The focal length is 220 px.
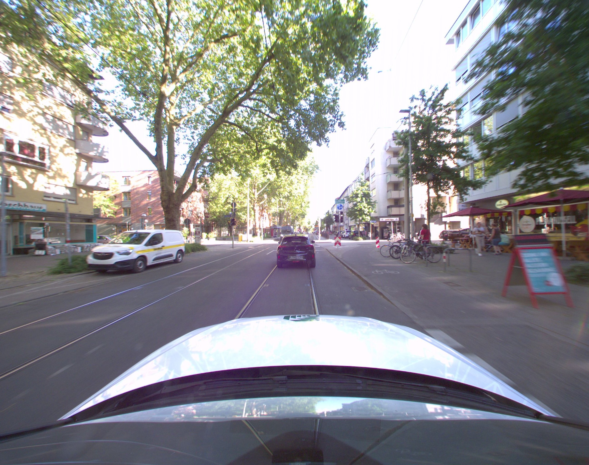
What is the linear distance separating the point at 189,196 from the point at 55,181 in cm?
1181

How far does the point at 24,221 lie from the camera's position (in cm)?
1557

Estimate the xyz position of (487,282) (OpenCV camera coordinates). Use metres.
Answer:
(5.04, 1.36, 5.88)

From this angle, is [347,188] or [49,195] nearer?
[49,195]

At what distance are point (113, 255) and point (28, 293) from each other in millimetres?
2584

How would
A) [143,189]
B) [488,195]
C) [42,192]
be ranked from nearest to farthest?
[488,195], [42,192], [143,189]

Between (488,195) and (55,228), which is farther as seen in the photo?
(55,228)

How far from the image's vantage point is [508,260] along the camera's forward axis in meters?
4.72

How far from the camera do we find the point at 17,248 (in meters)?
15.5

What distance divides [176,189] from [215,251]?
6.08 meters

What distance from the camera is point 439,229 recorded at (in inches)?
1304

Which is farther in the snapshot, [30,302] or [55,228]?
[55,228]

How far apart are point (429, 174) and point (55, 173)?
27.8m

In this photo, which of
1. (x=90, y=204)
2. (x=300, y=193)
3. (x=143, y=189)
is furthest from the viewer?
(x=300, y=193)

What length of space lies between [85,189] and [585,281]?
30.8m

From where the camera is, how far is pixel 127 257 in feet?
28.3

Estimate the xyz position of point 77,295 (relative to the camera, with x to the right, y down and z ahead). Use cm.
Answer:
(-578, 165, 577)

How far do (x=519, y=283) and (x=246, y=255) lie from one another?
513 inches

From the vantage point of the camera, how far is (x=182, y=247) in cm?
1223

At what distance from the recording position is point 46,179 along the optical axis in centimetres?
1709

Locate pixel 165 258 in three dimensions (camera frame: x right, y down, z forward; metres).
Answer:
(-6.50, 1.33, 10.73)

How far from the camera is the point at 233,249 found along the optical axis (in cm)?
2111

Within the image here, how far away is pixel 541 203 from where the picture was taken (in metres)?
11.0
